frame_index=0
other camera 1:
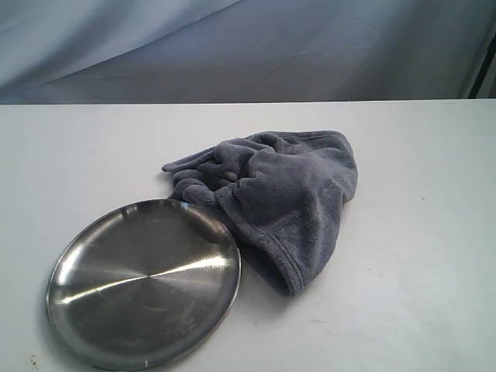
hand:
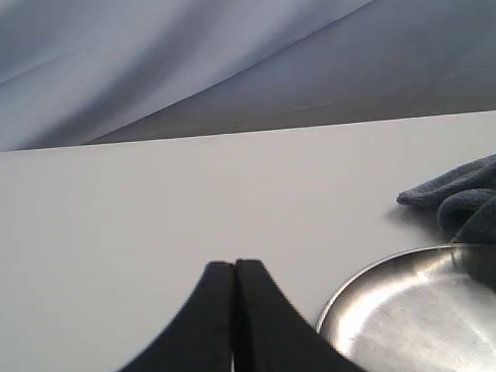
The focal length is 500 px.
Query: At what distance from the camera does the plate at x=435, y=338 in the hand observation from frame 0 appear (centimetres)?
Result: 34.5 cm
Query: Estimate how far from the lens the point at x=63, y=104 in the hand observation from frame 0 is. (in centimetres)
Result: 106.0 cm
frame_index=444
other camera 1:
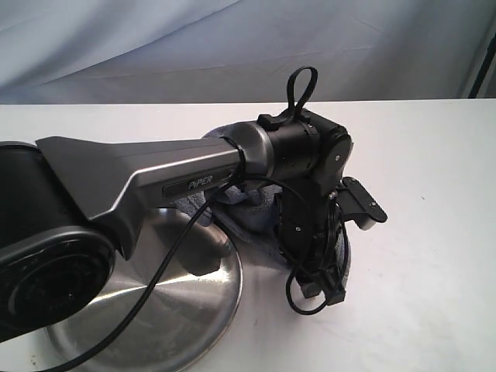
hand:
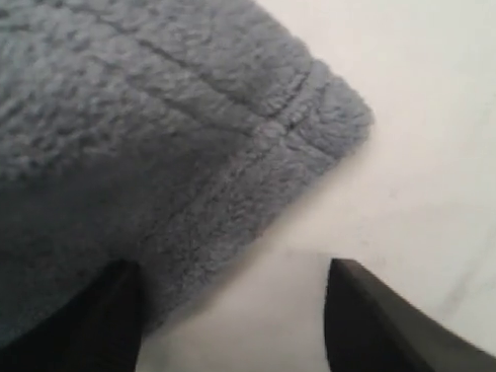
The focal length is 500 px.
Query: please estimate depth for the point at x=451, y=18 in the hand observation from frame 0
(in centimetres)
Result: 106.3 cm
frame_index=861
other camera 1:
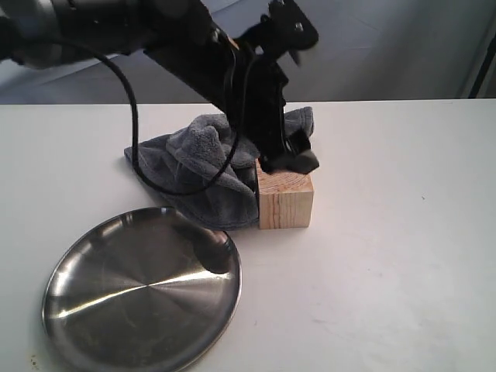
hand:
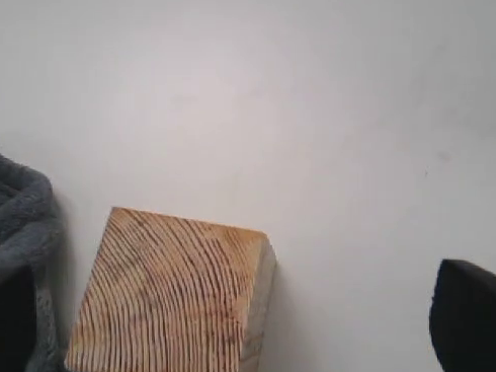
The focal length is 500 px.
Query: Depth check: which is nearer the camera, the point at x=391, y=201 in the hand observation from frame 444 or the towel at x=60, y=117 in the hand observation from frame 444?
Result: the towel at x=60, y=117 in the hand observation from frame 444
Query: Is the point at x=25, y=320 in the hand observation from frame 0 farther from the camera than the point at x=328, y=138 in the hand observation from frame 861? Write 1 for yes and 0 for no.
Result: 1
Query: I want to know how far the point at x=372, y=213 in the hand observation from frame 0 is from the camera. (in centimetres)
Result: 49.2 cm
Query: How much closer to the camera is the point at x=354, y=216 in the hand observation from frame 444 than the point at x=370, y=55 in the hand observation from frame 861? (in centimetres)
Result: 22.8 cm
